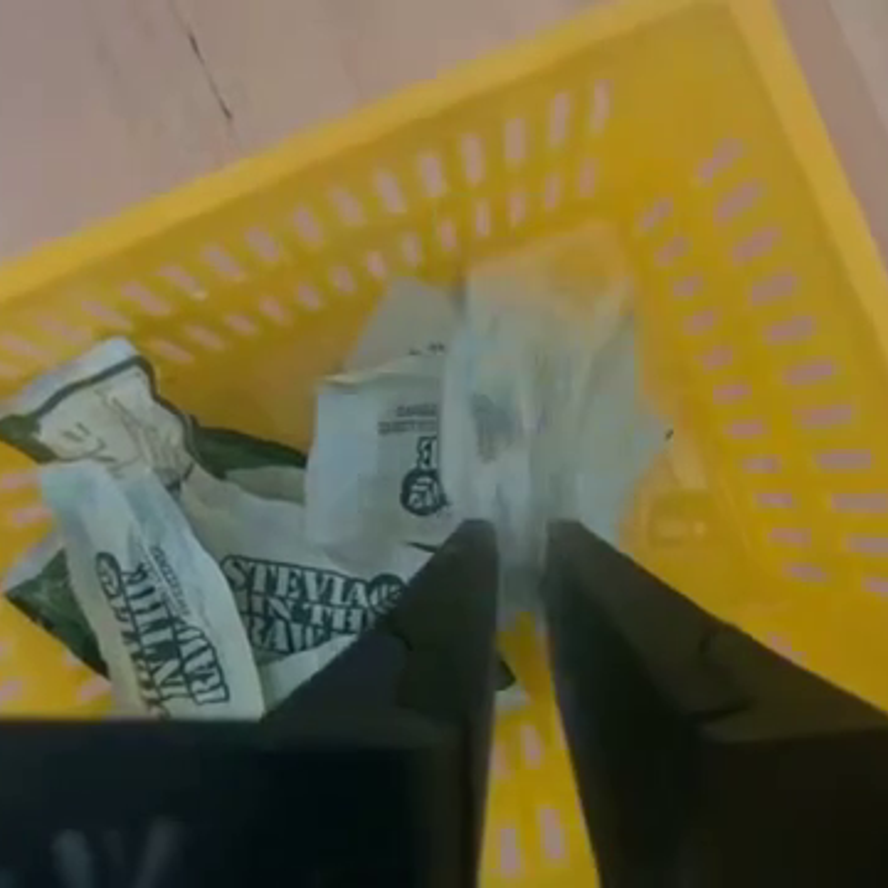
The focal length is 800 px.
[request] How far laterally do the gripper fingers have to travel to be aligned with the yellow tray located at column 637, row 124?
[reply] right: 0.022 meters
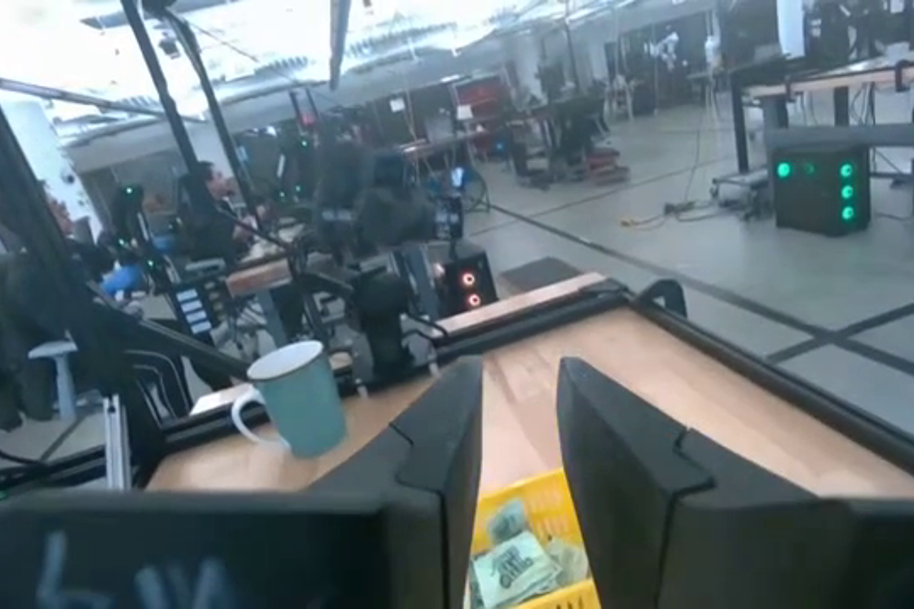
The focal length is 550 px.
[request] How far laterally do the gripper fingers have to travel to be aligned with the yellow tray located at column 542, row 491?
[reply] right: 0.048 meters
